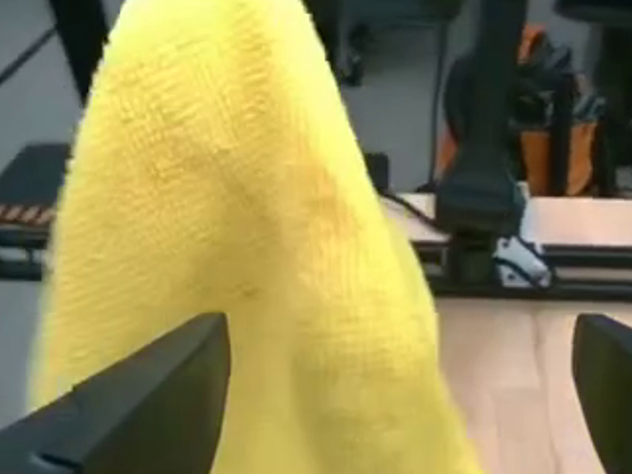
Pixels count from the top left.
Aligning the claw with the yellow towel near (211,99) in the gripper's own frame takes 35 mm to the left and 37 mm up.
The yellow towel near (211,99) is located 56 mm from the end effector's fingertips.
